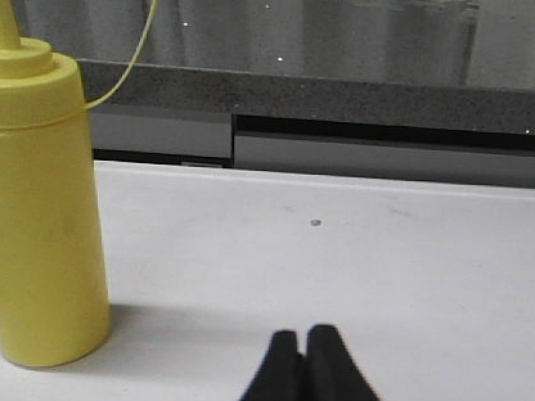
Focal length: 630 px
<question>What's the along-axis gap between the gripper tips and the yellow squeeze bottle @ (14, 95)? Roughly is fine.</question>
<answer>18 centimeters</answer>
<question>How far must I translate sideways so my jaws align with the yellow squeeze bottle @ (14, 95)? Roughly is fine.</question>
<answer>13 centimeters left</answer>
